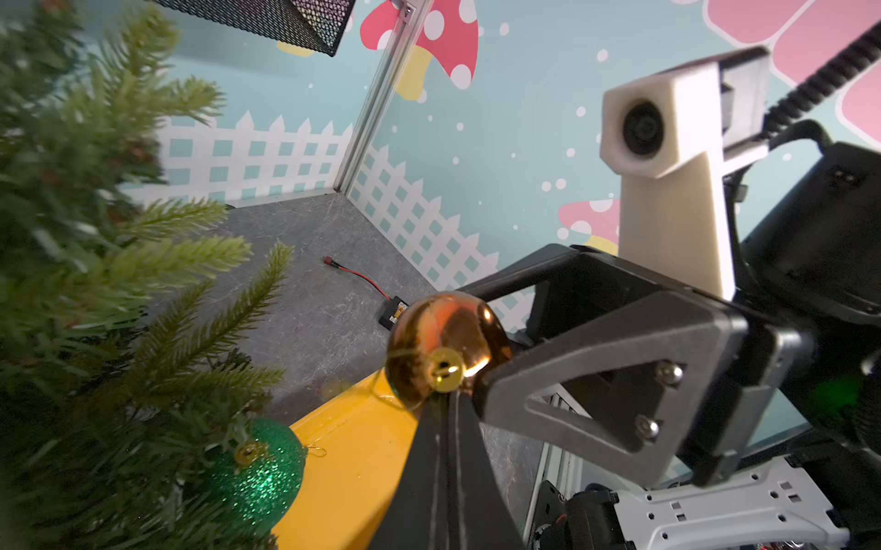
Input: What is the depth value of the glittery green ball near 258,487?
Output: 6.1 in.
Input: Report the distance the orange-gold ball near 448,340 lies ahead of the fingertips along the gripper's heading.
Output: 0.7 in.
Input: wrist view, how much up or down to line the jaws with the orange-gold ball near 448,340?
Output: 0.9 in up.
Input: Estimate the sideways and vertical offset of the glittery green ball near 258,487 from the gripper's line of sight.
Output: 3.7 in left, 2.9 in down.
